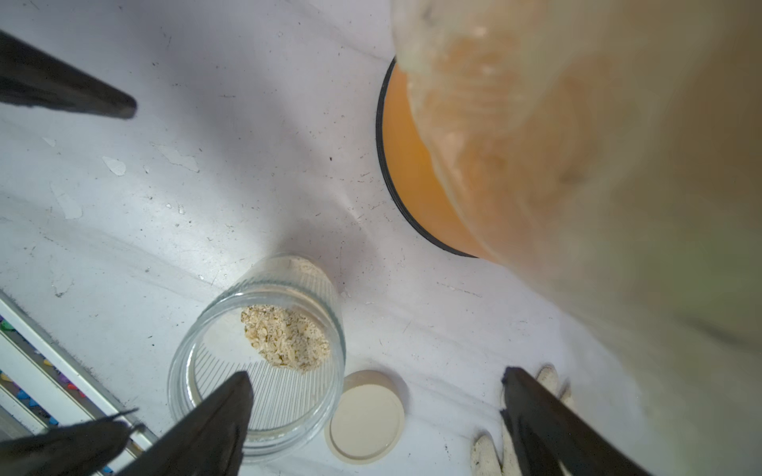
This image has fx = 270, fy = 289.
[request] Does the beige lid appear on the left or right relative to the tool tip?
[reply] left
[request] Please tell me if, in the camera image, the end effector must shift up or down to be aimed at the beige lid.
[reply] down
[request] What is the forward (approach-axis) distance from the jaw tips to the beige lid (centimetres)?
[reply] 9.4
